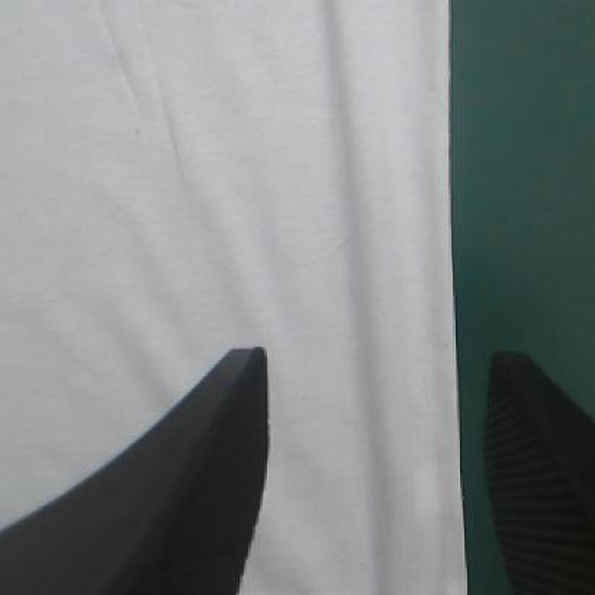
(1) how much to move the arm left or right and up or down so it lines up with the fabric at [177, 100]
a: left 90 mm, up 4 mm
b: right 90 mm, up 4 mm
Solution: a: left 90 mm, up 4 mm
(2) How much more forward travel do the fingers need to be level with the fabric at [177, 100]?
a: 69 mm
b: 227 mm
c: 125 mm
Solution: b: 227 mm
